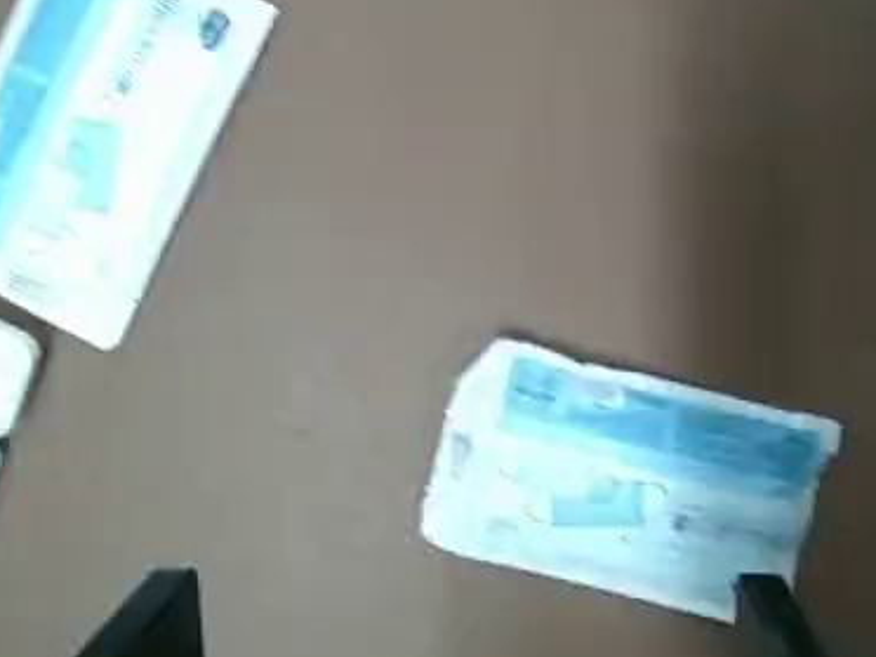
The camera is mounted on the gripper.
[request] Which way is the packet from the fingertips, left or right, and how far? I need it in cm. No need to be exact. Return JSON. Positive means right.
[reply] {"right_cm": 7}
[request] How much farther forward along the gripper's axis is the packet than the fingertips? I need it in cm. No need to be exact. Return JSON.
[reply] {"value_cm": 41}
